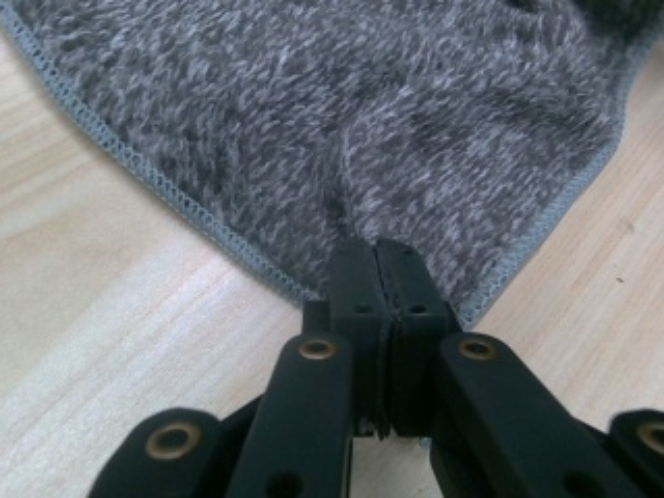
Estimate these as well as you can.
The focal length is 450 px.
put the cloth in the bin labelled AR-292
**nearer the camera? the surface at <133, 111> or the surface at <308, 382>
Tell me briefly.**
The surface at <308, 382> is closest.

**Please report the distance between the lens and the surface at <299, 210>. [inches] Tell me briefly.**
That's 4.1 inches.

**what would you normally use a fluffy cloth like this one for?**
wiping and drying surfaces

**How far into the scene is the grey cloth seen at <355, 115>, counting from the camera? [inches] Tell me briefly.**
The camera is 4.9 inches from the grey cloth seen at <355, 115>.

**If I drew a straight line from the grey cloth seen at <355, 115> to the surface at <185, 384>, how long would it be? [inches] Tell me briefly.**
Roughly 3.2 inches.

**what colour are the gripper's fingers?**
black

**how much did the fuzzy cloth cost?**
i can't tell the price of the cloth from a photo.

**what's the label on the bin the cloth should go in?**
the cloth should go in the bin labelled AR-292.

